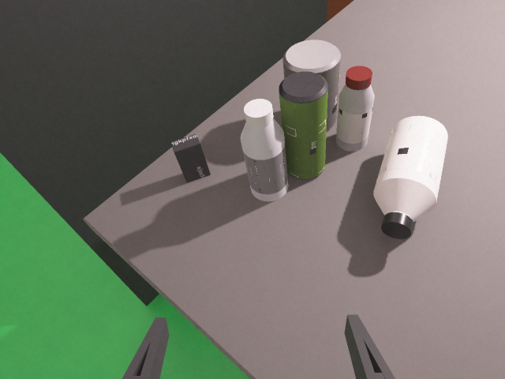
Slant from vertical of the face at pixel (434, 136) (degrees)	62
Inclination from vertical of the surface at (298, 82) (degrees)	90
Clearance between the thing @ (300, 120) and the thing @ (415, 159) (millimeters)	69
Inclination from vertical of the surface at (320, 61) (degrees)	90
